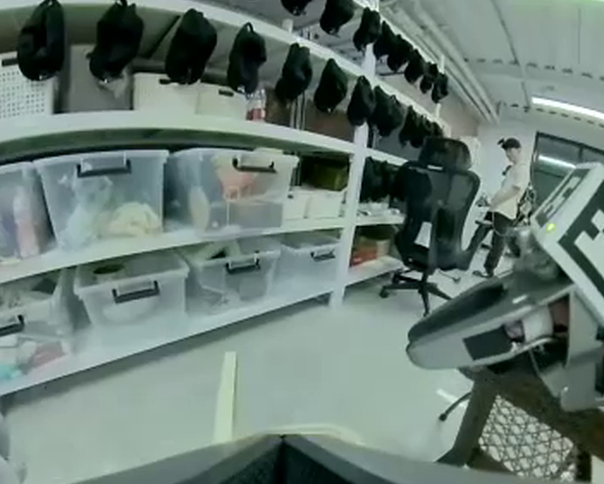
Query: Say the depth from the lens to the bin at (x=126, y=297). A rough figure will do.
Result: 78 cm
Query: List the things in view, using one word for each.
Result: Shelves, bins, caps, chair, person, floor, gripper, marker, light
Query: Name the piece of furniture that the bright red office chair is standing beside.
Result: The chair is black, beside shelves.
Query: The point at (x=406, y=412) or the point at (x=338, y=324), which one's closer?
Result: The point at (x=406, y=412)
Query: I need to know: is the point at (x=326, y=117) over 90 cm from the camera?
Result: Yes
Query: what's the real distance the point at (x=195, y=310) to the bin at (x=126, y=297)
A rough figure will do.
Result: 39 cm
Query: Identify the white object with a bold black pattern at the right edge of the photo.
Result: It is a panel printed with what looks like a black-and-white fiducial marker.
